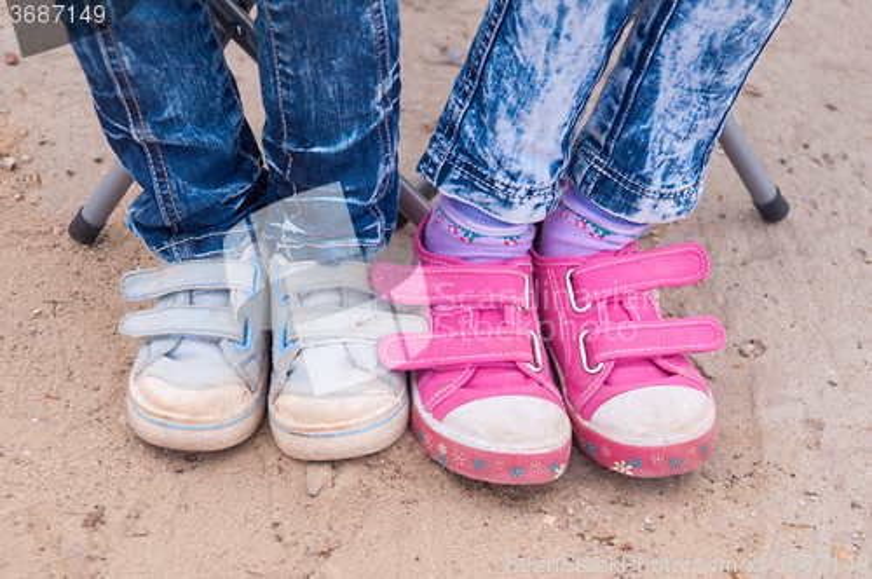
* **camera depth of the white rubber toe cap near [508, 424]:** 390 millimeters.
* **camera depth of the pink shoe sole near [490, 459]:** 388 millimeters.
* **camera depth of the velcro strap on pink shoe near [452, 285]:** 428 millimeters.
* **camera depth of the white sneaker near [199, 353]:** 408 millimeters.
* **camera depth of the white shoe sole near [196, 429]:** 390 millimeters.
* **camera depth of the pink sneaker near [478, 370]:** 416 millimeters.
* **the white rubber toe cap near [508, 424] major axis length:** 66 millimeters.
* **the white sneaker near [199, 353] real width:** 74 millimeters.
